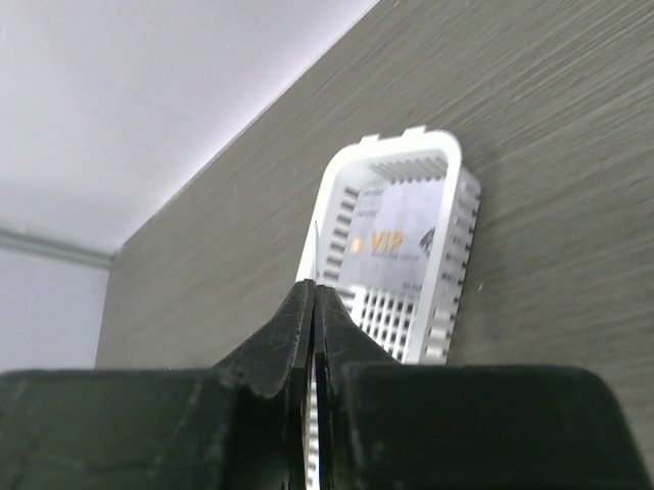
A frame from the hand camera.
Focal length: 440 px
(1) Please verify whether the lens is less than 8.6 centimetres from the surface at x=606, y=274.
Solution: No
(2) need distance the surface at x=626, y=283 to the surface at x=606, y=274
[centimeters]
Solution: 0.9 centimetres
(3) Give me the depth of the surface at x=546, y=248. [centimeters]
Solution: 21.4 centimetres
